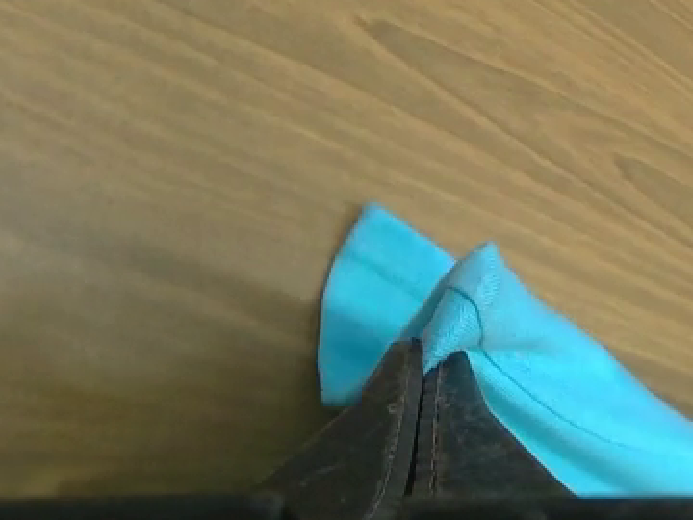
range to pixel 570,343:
275 mm.
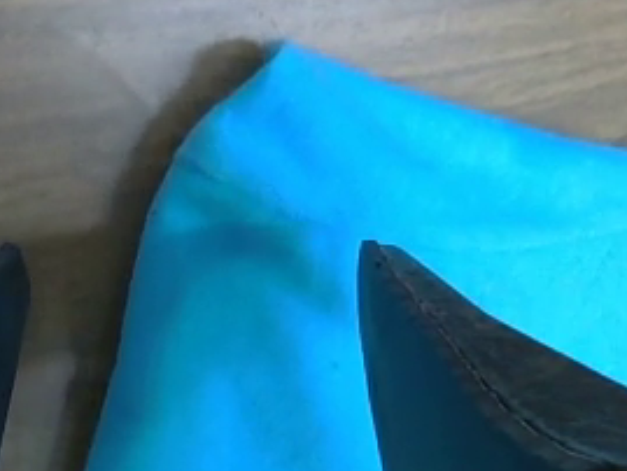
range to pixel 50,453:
161 mm.
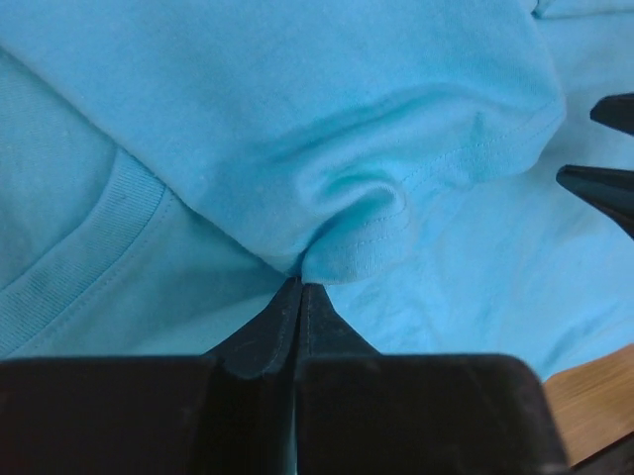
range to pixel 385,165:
141 mm.
